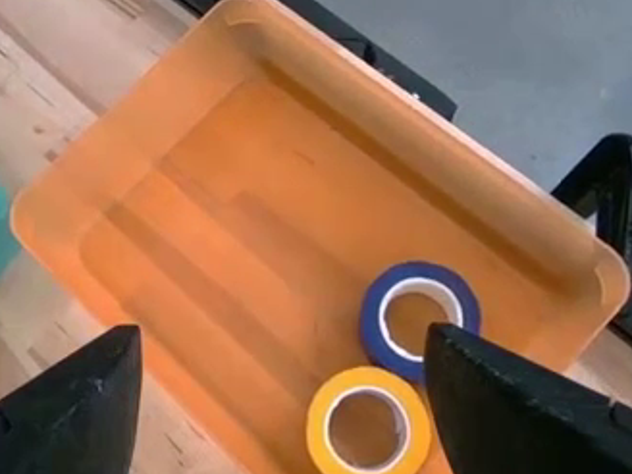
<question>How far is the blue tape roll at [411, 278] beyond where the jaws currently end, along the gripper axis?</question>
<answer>About 0.209 m.</answer>
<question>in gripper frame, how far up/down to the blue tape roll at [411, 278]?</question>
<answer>You'd move 0.080 m down.</answer>
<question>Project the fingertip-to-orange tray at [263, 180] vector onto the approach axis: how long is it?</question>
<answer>0.277 m along the approach axis.</answer>
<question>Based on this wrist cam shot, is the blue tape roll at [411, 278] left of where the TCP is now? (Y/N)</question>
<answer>N</answer>
